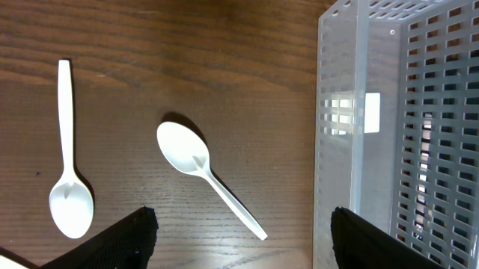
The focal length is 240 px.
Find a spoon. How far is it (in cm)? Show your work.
Location: (183, 148)
Edge pixels: (159, 125), (261, 226)
Span in the image = sqrt((261 - 159)**2 + (226 - 125)**2) = 144 px
True span ~ 15.6 cm
Distance from the camera = focal length * true span / span in the image = 240 * 15.6 / 144 = 26.0 cm
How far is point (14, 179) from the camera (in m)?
0.224
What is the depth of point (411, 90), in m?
0.273
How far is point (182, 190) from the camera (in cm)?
25.3
